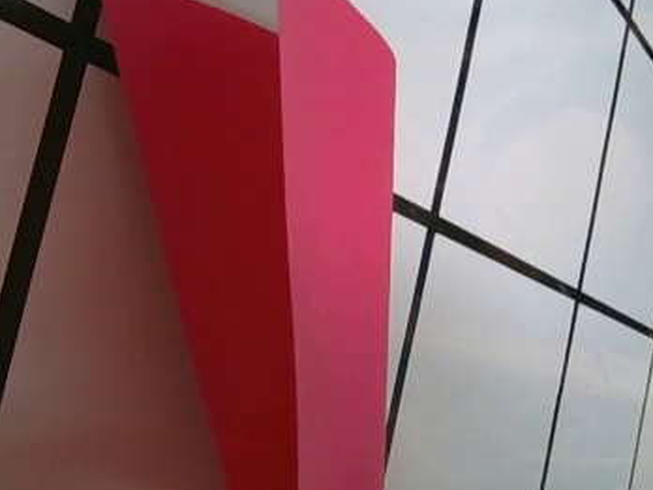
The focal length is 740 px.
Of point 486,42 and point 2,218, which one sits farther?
point 486,42

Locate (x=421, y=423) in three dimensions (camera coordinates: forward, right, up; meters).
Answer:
(0.184, 0.023, -0.044)

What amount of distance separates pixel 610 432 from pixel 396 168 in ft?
0.61

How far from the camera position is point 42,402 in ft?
0.34

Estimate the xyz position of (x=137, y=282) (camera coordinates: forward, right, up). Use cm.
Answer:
(11.5, -2.9, -0.6)

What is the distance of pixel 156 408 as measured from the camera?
0.392 feet

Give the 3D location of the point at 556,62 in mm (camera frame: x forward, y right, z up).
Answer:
(224, 68, 54)

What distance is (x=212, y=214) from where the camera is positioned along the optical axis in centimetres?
11.7

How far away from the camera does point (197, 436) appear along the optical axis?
0.417 feet

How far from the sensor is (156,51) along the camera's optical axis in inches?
4.35

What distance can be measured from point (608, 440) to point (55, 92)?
265mm

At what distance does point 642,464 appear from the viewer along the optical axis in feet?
1.10

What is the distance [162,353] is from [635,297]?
0.24m

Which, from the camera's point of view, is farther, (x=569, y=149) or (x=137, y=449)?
(x=569, y=149)

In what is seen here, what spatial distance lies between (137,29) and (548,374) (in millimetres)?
183

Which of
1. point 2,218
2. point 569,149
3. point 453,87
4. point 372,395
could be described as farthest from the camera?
point 569,149

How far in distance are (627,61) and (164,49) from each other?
21.0 centimetres

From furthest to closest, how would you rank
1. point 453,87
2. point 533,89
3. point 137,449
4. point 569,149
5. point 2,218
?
point 569,149, point 533,89, point 453,87, point 137,449, point 2,218

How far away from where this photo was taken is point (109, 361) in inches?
4.41

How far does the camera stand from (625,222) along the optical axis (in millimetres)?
285

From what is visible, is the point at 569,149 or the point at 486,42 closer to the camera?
the point at 486,42

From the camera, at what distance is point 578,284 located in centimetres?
25.5
